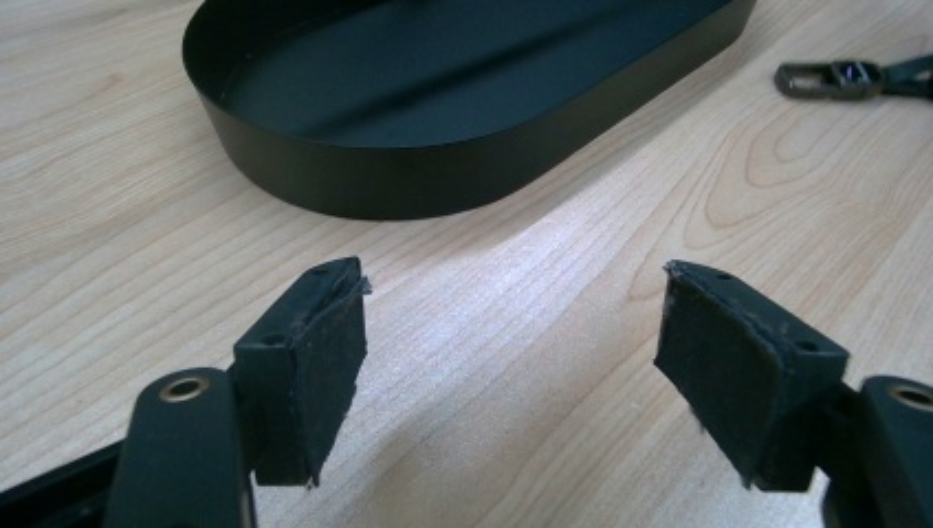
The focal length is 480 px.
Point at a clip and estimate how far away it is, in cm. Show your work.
Position in the image: (826, 78)
Edge pixels: (853, 60), (854, 100)
Span in pixels = sqrt((854 - 853)^2 + (100 - 60)^2) = 40 px
Actual span: about 1.8 cm
Depth = focal length * actual span / span in pixels = 480 * 1.8 / 40 = 21.6 cm
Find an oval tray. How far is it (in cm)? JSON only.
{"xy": [441, 166], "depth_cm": 14.4}
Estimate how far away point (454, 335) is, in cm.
13.3
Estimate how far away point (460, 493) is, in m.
0.11
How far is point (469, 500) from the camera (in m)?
0.11
